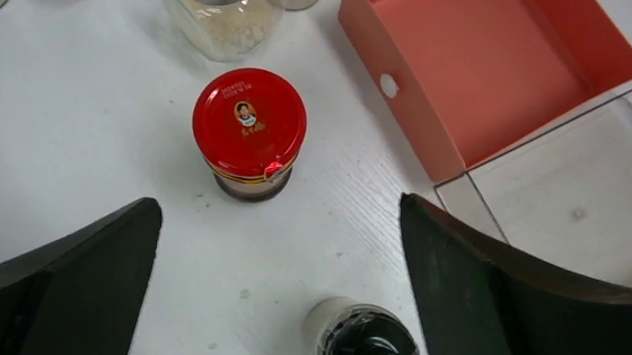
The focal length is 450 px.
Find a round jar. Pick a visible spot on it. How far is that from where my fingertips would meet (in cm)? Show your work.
Where the fingertips would meet: pixel (278, 205), depth: about 14.9 cm
Round jar: pixel (248, 116), depth: about 25.2 cm
Forward = object depth - fingertip depth = 25.2 - 14.9 = 10.3 cm
Right of the fingertips: about -2.1 cm
Down from the fingertips: about -3.7 cm
Distance = sqrt(forward^2 + right^2 + down^2) = sqrt(10.3^2 + (-2.1)^2 + (-3.7)^2) = 11.1 cm
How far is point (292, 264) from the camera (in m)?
0.363
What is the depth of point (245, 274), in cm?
35.8
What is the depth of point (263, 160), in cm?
24.7
